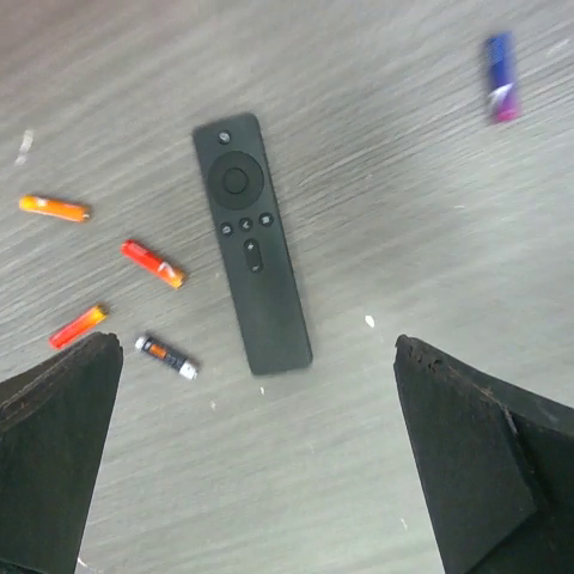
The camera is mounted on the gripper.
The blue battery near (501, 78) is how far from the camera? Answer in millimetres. about 236 millimetres
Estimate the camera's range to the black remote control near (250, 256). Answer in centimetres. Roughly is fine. about 27 centimetres
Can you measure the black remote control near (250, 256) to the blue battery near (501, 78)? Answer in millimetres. about 160 millimetres
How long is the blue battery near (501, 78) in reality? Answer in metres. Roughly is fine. about 0.04 metres
